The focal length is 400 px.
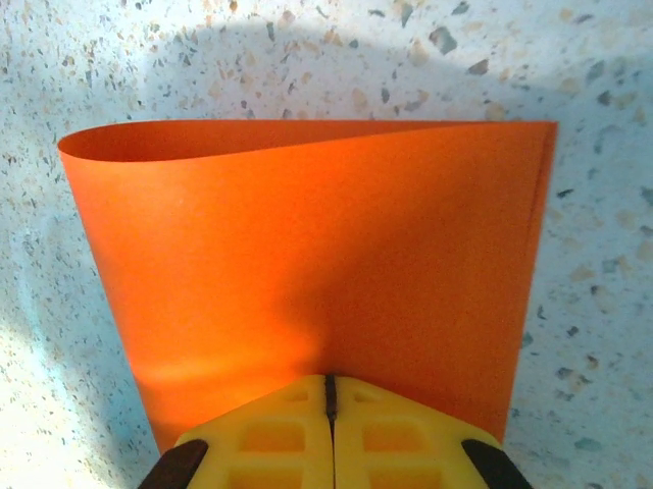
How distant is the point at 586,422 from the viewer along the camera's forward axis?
6.8 centimetres

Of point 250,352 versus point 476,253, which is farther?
point 250,352

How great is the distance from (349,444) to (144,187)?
0.062 m

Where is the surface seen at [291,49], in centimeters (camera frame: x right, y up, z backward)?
(-0.7, 4.0, -8.0)

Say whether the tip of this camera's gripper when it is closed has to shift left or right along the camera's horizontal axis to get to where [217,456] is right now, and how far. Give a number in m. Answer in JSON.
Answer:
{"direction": "left", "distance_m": 0.018}

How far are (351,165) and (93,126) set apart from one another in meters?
0.091

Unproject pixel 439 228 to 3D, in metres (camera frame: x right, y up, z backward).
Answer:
(0.019, 0.003, -0.069)

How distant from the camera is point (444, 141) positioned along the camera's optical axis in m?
0.064

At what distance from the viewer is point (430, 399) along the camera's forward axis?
0.080m

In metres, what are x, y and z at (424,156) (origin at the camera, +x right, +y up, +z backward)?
(0.016, 0.015, -0.065)

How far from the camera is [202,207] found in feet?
0.263

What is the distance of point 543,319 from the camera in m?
0.067

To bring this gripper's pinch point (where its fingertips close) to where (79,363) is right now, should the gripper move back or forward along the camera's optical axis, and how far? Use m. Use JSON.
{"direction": "forward", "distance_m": 0.064}

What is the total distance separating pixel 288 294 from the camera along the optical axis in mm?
83

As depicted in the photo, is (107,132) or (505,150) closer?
(505,150)

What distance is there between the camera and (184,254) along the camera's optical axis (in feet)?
0.282

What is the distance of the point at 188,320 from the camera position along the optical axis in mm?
93

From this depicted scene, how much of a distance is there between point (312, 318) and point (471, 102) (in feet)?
0.166

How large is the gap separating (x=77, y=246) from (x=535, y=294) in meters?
0.141

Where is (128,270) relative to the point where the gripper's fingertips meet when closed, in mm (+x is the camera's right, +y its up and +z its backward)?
(-49, 29, -1)

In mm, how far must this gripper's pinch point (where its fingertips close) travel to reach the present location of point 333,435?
28

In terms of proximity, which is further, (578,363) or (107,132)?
(107,132)

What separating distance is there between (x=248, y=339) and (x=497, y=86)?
0.070 metres

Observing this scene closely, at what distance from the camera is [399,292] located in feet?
0.247

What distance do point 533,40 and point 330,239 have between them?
1.79 inches
